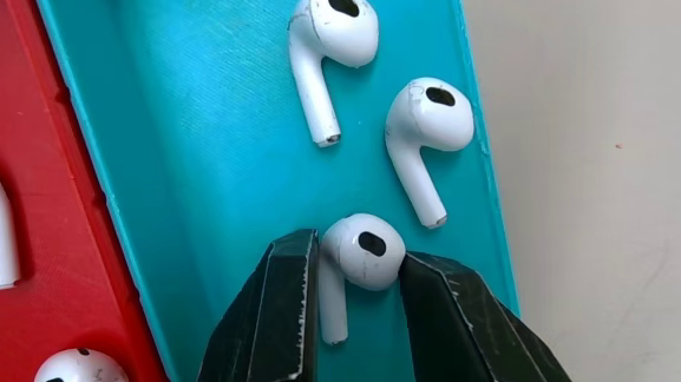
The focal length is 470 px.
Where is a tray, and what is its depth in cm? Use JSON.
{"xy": [170, 39], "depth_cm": 9.7}
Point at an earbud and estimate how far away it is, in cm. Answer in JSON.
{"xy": [333, 21], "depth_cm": 9.1}
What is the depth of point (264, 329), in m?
0.065
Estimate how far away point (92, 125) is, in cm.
7.8
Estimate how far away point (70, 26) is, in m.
0.077
